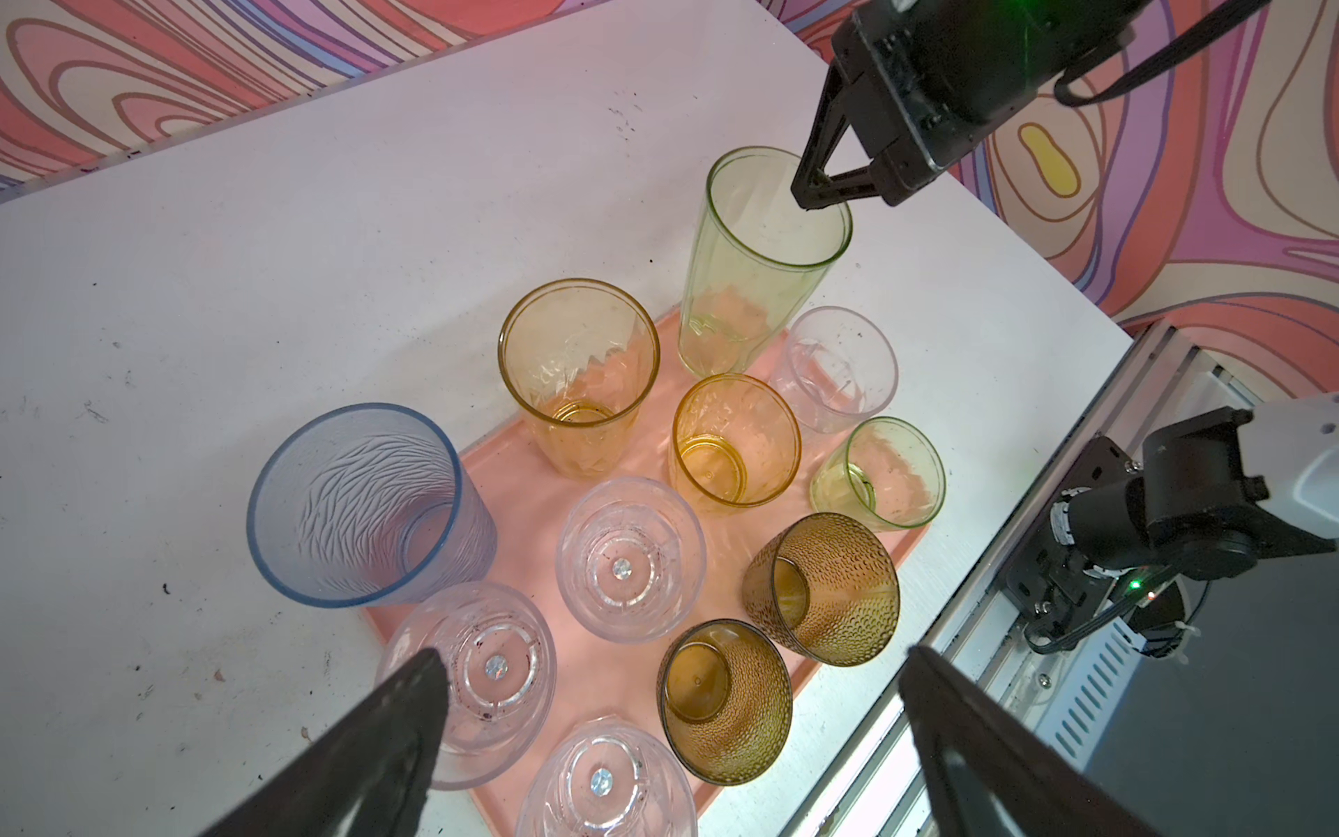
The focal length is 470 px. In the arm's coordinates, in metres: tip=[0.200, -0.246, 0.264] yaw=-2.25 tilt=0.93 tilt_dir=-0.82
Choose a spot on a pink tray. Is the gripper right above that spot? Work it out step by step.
Pink tray: pixel (607, 672)
Spot straight below the gripper: (605, 659)
Error right in the image ≈ 0.001 m
Error up in the image ≈ -0.007 m
Image right, in the arm's axes = (cos(yaw), sin(yaw)) = (cos(-2.25), sin(-2.25)) = (-0.628, -0.778)
Image up, in the arm's axes = (-sin(yaw), cos(yaw)) = (0.778, -0.628)
Move = error right · image right + error up · image up = 0.001 · (-0.628, -0.778) + (-0.007) · (0.778, -0.628) = (-0.006, 0.004) m
Target = tip + move = (0.200, -0.246) + (-0.006, 0.004) = (0.194, -0.242) m
Distance to move = √((-0.006)² + 0.004²) = 0.007 m
Lined up (within 0.02 m)? 0.007 < 0.02, so yes
